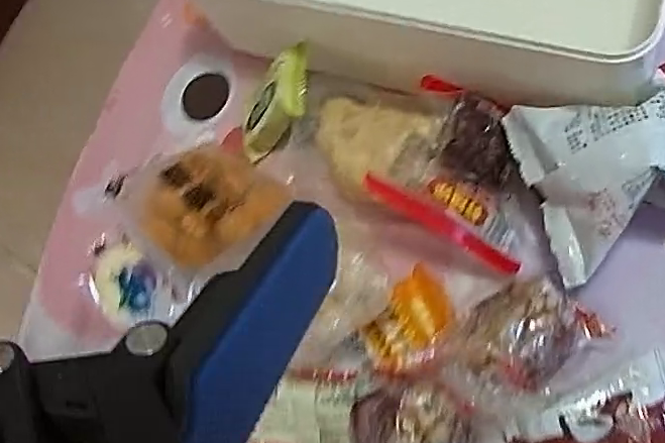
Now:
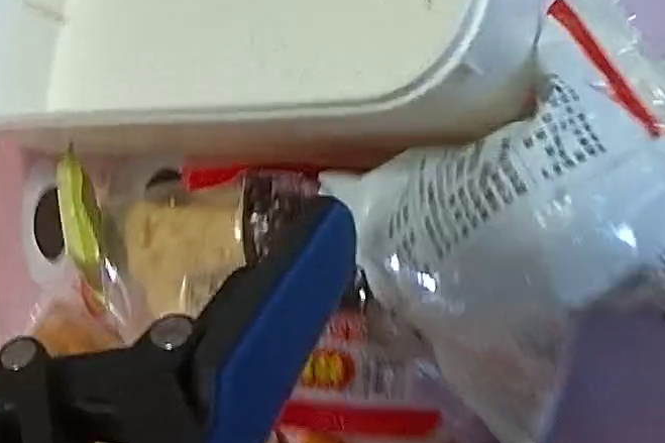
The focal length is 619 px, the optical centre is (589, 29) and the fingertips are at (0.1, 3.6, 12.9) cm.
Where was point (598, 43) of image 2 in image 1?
out of view
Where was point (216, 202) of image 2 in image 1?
[410, 111]
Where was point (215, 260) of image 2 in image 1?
[409, 141]
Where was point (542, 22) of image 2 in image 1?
[656, 69]
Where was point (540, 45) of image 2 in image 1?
[654, 78]
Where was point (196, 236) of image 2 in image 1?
[394, 124]
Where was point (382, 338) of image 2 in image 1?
[502, 213]
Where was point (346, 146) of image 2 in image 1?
[527, 94]
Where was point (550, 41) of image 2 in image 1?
[658, 79]
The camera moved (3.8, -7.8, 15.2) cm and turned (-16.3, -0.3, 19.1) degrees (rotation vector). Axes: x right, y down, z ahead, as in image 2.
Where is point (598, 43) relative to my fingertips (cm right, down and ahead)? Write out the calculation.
In image 1: out of view, so can't triangulate
Estimated depth ≈ 14.8 cm
Right of the camera = (x - centre x) * depth / focal length = (598 - 589) * 14.8 / 619 = 0.2 cm
Down from the camera = (y - centre y) * depth / focal length = (43 - 29) * 14.8 / 619 = 0.3 cm
From the fingertips = (right, down, depth) - fingertips = (0.2, 0.3, 14.8) - (0.1, 3.6, 12.9) = (0.1, -3.3, 1.9) cm
Between the fingers? no
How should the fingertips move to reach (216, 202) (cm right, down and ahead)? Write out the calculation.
In image 1: (410, 111)
Lens distortion: too large to triangulate
Estimated depth ≈ 17.3 cm
Right of the camera ≈ -12.4 cm
Down from the camera ≈ 5.8 cm
From the fingertips = (right, down, depth) - fingertips = (-12.4, 5.8, 17.3) - (0.1, 3.6, 12.9) = (-12.5, 2.2, 4.4) cm
Between the fingers? no
